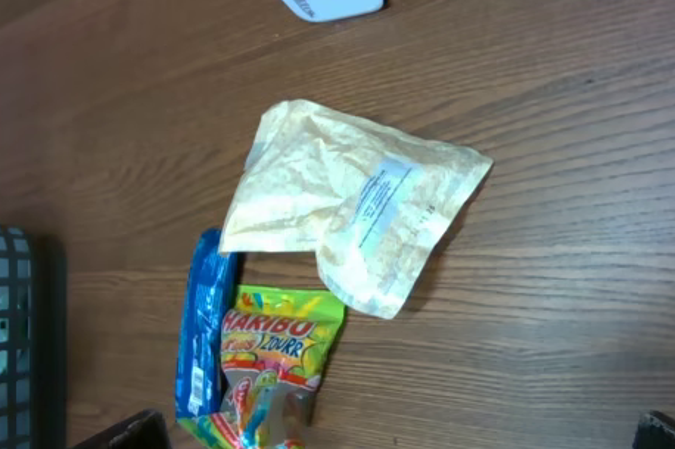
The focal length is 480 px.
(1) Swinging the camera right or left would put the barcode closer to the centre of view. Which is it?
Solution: Left.
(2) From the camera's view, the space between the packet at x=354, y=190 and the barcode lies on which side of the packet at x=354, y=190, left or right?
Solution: Left.
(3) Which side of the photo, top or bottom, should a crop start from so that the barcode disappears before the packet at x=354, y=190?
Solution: Bottom.
